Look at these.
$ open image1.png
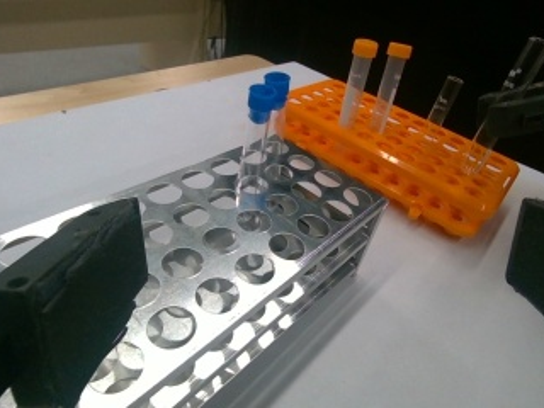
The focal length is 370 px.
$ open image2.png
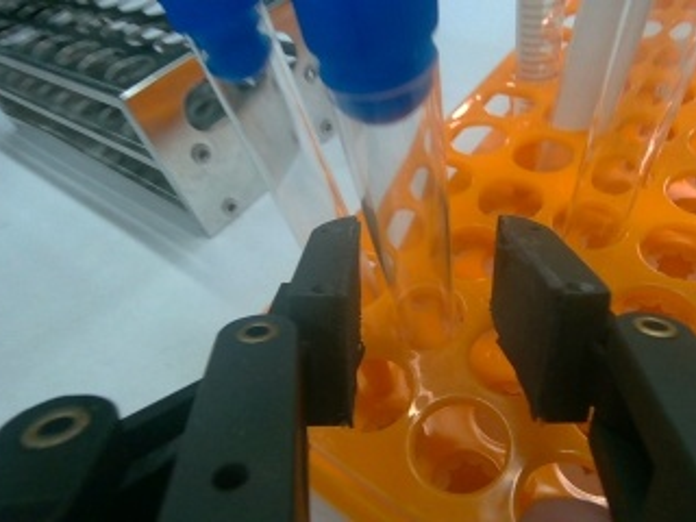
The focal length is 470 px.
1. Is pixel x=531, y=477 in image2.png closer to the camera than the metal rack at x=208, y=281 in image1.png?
Yep
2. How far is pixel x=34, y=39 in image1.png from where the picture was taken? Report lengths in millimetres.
1420 millimeters
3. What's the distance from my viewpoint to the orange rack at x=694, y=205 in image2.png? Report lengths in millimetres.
117 millimeters
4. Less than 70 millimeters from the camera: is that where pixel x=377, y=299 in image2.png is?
Nope
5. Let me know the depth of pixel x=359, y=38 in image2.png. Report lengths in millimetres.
49 millimeters
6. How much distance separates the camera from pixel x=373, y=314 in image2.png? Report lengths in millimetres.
112 millimeters
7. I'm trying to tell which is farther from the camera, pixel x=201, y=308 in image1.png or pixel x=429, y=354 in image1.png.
Pixel x=429, y=354 in image1.png
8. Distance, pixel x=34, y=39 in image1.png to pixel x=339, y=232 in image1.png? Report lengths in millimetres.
1656 millimeters
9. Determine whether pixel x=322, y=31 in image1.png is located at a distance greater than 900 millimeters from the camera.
Yep
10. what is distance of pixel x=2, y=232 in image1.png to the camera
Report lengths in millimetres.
263 millimeters
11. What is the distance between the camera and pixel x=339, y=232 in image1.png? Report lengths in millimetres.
208 millimeters
